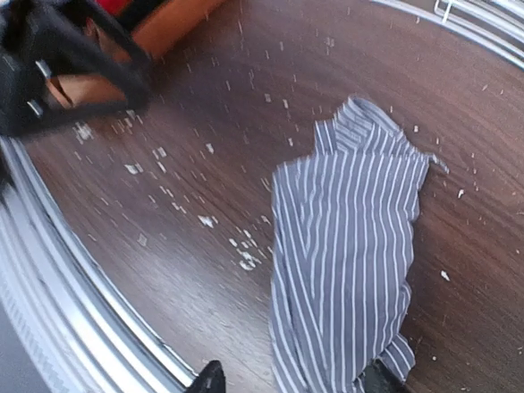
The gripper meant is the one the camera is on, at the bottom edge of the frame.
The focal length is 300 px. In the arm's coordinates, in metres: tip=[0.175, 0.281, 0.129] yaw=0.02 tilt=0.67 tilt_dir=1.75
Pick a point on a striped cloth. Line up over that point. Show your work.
Striped cloth: pixel (346, 206)
Spot straight below the gripper: (311, 339)
Error right in the picture ≈ 0.025 m
Error up in the picture ≈ 0.085 m
Picture right, in the arm's axes = (cos(yaw), sin(yaw)) = (cos(0.02), sin(0.02)) = (1.000, 0.020)
Picture up, in the arm's axes = (-sin(yaw), cos(yaw)) = (-0.020, 1.000)
Move = error right * picture right + error up * picture up = 0.025 * (1.000, 0.020) + 0.085 * (-0.020, 1.000) = (0.023, 0.086) m
Goal = tip + move = (0.175, 0.281) + (0.023, 0.086) = (0.198, 0.367) m
Distance to move = sqrt(0.023^2 + 0.086^2) = 0.089 m
Lined up before moving (within 0.02 m)? 0.089 >= 0.02, so no
